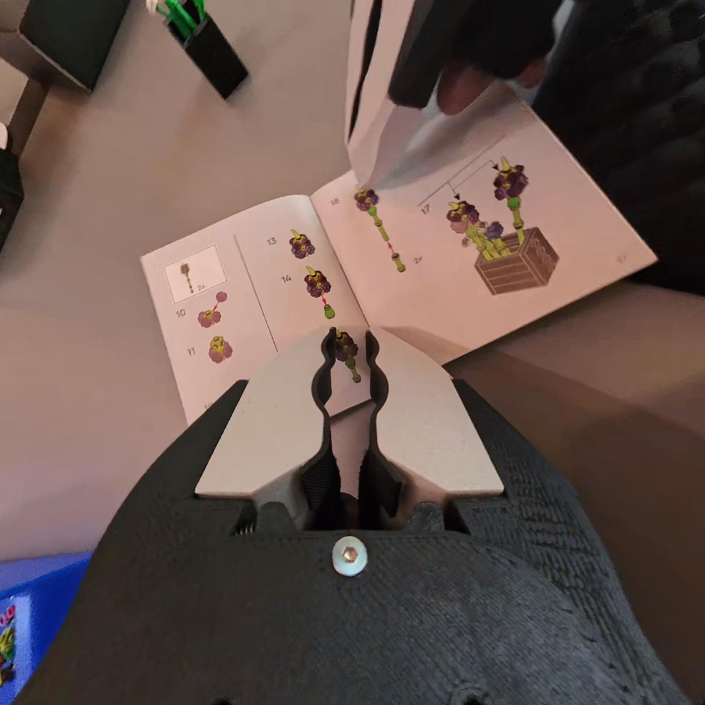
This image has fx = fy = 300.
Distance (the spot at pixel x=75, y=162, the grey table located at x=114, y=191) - 7cm
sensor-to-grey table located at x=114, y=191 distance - 23cm
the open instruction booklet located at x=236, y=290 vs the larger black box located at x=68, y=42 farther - The larger black box
